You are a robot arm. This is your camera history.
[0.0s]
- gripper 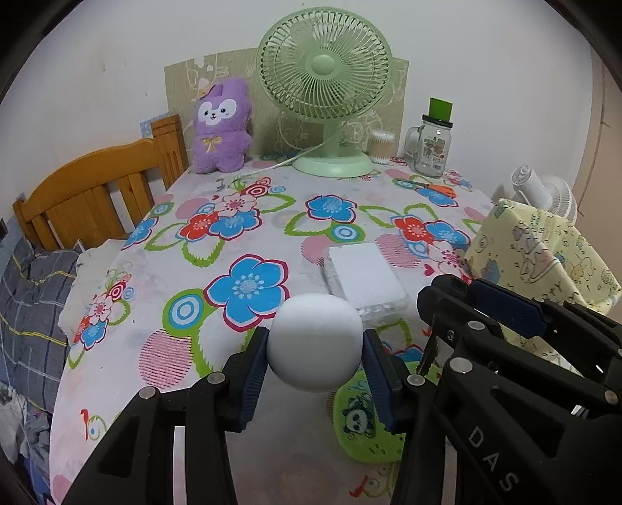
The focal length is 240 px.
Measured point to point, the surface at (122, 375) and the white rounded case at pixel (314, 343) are 18.3 centimetres apart.
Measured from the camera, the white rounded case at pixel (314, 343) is 10.7 centimetres away.
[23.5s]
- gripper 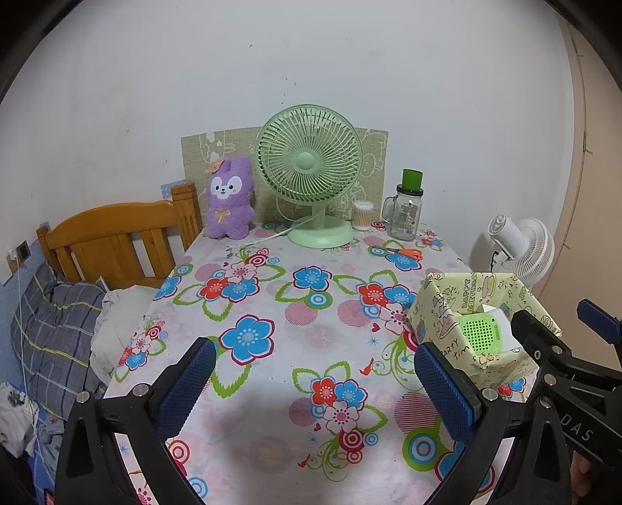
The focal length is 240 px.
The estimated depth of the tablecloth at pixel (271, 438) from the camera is 21.3 centimetres.
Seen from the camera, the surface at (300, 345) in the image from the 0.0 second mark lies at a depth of 10.6 centimetres.
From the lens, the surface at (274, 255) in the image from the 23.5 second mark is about 53.8 centimetres away.
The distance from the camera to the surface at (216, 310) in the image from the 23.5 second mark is 38.4 centimetres.
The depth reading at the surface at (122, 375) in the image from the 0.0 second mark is 14.6 centimetres.
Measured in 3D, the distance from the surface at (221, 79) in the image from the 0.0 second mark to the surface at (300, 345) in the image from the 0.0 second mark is 59.4 centimetres.
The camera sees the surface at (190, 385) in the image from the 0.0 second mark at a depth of 15.2 centimetres.
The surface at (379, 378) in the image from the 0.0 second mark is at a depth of 8.1 centimetres.
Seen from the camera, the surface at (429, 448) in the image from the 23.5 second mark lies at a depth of 19.2 centimetres.
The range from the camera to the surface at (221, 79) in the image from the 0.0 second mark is 38.7 centimetres.
